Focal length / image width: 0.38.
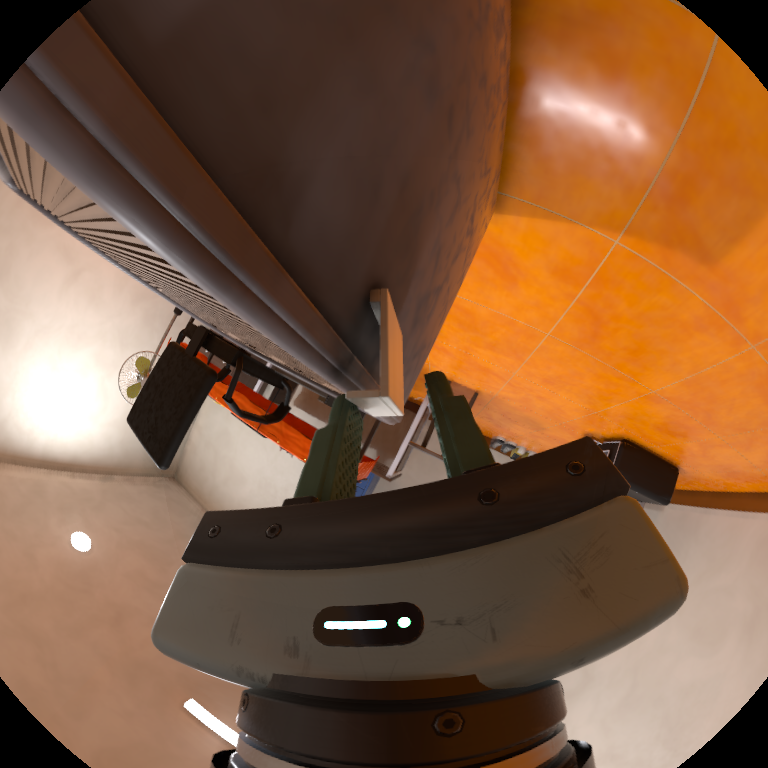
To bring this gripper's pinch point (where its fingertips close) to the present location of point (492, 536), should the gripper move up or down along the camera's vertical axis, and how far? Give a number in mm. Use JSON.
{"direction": "down", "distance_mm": 20}

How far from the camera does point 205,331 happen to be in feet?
3.666

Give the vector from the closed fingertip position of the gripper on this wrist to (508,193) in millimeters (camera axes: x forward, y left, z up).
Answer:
(210, -193, 309)

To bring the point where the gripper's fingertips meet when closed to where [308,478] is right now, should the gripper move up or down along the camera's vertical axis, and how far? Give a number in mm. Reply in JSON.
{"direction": "down", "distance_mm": 25}

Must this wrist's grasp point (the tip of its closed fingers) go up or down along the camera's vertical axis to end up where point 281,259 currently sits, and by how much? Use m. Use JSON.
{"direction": "up", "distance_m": 0.045}

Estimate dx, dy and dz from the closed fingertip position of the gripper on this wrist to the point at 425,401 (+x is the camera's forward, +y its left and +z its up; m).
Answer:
(2.129, -0.323, -0.130)

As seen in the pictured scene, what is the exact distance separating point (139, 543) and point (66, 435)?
1390 millimetres

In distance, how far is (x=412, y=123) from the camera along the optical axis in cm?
9.6

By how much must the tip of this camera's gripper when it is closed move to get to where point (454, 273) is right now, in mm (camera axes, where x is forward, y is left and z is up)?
(156, -76, 134)

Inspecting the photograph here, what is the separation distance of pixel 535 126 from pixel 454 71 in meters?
0.247

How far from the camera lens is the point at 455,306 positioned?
0.808 metres

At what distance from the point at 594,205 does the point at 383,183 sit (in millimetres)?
395

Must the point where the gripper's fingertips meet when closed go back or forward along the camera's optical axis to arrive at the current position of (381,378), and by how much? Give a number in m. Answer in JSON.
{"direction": "back", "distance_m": 0.023}

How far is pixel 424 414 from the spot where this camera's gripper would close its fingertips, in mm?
2429

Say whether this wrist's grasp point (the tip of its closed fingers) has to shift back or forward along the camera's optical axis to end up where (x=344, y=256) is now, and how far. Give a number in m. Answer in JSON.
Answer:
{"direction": "back", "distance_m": 0.045}

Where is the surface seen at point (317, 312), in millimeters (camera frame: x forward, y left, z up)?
(103, 24, 26)

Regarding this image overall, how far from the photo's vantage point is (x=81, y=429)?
74.06 inches

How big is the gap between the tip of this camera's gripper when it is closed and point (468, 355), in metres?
1.022

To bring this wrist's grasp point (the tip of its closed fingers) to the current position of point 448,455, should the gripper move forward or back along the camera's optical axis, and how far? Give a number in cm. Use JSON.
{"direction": "back", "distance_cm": 6.4}

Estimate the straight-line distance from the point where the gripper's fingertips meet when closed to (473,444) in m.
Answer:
0.069
